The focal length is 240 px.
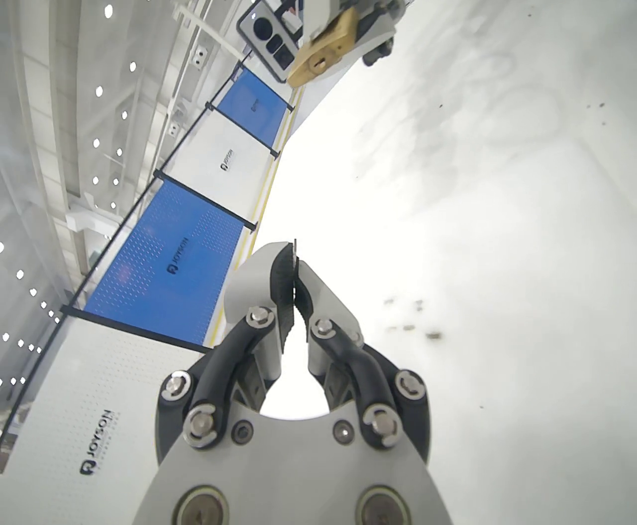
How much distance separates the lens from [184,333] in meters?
1.984

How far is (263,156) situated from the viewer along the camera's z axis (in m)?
3.364

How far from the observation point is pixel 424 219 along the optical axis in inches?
8.07

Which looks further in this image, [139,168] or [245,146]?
[139,168]

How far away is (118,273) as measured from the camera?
181.3 cm

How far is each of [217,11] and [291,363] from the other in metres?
5.859

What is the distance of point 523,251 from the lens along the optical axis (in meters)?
0.136

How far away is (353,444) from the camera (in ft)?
0.183

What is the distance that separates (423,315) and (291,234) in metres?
0.291

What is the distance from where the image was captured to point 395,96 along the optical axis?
0.341 m

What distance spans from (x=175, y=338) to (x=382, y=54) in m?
2.206

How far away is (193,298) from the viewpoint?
2132mm

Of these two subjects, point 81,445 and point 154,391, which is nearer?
point 81,445

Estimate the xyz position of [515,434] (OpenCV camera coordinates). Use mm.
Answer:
(102, 81, 104)

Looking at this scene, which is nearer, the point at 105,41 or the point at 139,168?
the point at 105,41

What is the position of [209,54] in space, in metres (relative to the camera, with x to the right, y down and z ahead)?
(-1.642, -3.774, 4.037)

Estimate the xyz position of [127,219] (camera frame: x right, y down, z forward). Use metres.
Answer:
(-1.531, -0.401, 2.041)

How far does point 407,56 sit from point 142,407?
2274 millimetres

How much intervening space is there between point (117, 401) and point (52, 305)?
406.5 centimetres

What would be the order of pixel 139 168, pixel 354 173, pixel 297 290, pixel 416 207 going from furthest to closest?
pixel 139 168 → pixel 354 173 → pixel 416 207 → pixel 297 290

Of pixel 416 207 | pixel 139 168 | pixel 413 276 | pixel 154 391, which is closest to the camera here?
pixel 413 276

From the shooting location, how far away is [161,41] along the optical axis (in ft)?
13.134

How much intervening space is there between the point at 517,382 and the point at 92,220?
555.2 centimetres
